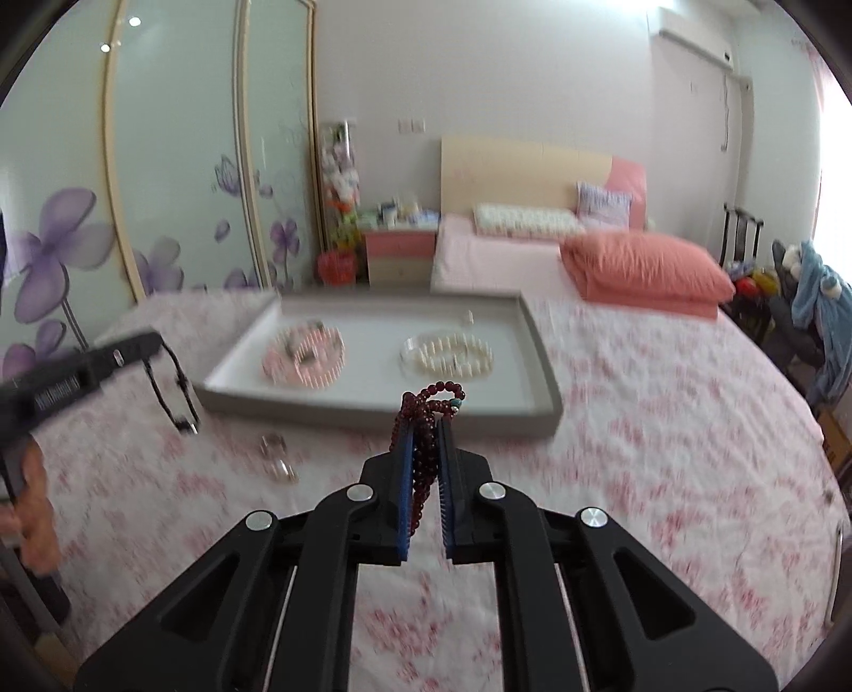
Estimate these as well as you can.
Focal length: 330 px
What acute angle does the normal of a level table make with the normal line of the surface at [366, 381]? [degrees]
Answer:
1
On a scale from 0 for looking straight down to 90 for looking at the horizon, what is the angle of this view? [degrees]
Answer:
56
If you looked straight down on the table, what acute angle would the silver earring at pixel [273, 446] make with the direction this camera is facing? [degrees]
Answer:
32
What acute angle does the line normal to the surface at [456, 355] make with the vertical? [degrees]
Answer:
5
